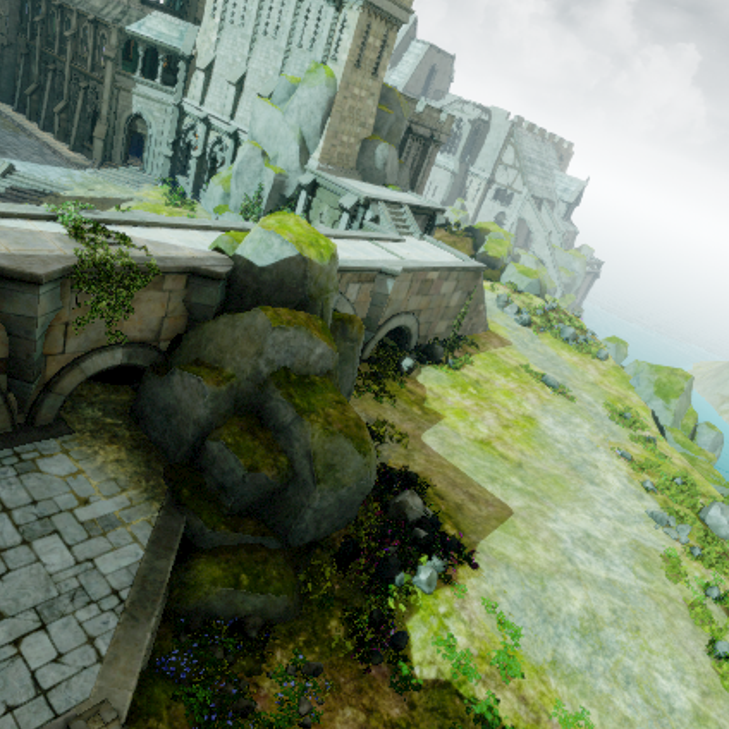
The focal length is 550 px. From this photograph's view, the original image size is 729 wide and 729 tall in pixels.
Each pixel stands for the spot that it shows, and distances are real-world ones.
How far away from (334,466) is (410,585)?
3.85 m

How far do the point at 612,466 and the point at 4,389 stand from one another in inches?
944

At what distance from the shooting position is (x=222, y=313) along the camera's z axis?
58.9ft

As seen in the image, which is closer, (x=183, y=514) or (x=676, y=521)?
(x=183, y=514)

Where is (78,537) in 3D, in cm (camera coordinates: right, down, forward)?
(-673, 407, 1266)

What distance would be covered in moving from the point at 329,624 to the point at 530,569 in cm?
682

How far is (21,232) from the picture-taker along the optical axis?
14733 millimetres

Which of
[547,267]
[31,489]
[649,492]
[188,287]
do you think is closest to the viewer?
[31,489]

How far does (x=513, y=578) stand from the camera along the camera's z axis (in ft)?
53.7

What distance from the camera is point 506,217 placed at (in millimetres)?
71791

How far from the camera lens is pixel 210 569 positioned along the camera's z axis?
13.4m

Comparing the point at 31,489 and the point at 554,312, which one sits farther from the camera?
the point at 554,312

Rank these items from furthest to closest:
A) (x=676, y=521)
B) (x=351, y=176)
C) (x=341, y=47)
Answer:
1. (x=351, y=176)
2. (x=341, y=47)
3. (x=676, y=521)

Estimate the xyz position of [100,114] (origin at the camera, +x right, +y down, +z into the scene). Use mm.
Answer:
(-18522, -17450, 39056)

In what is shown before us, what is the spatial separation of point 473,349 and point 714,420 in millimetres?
46073

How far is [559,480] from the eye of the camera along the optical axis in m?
22.5

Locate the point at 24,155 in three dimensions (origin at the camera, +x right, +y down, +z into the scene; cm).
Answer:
(-2295, -1403, 3744)

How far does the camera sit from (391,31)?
105 feet

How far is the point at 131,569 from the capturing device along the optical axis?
487 inches

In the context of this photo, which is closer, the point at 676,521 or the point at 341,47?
the point at 676,521

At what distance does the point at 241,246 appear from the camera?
1746 centimetres

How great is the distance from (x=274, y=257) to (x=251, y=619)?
401 inches

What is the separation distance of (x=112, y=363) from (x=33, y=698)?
885 centimetres
